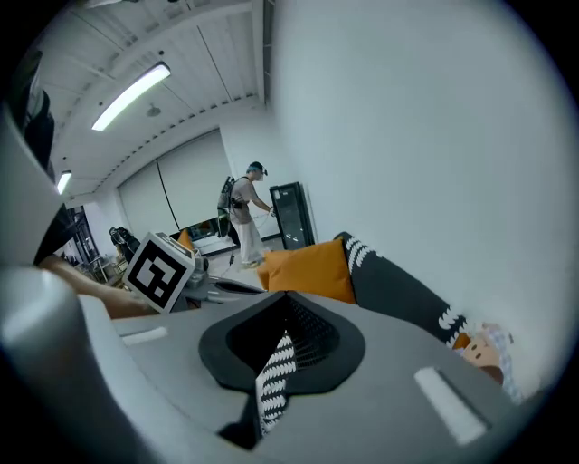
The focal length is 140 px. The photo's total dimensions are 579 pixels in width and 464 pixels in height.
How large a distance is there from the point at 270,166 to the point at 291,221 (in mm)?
1239

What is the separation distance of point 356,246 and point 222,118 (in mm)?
2853

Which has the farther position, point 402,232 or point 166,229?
point 166,229

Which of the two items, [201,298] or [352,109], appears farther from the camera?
[352,109]

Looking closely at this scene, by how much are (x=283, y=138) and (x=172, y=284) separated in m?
2.27

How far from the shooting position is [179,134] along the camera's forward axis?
181.2 centimetres

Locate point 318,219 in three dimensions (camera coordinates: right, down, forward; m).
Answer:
(0.293, -0.111, 1.393)

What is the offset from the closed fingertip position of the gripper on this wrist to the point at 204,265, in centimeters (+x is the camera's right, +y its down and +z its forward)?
(-10.9, -0.5, 5.7)

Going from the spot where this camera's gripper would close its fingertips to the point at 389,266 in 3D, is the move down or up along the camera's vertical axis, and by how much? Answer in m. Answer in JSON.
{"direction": "down", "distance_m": 0.094}

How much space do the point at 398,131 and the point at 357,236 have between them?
552 millimetres

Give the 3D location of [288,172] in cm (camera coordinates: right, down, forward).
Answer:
(-4.2, -102.5, 231.6)

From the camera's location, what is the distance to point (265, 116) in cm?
197.5

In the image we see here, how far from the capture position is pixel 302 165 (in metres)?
1.40

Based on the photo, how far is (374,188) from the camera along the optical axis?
0.51m

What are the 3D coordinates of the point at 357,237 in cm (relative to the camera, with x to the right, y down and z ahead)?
(38.7, 4.2, 74.1)

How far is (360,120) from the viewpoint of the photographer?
1.409ft

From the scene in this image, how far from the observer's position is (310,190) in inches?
54.56

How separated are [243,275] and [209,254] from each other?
163.3 centimetres

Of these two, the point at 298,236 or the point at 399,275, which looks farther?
the point at 298,236

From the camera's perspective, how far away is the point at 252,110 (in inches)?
75.08

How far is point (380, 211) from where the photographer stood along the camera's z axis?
50.8 centimetres

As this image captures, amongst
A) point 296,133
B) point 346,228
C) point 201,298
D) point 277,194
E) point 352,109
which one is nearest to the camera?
point 201,298

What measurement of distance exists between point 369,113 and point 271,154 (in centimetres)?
213.2

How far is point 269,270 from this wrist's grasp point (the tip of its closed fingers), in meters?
0.69

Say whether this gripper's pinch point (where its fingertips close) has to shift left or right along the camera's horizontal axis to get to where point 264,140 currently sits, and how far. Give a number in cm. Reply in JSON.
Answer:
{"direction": "left", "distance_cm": 44.3}

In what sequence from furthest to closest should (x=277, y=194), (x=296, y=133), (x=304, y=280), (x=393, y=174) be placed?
(x=277, y=194), (x=296, y=133), (x=304, y=280), (x=393, y=174)

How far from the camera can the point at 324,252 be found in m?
0.75
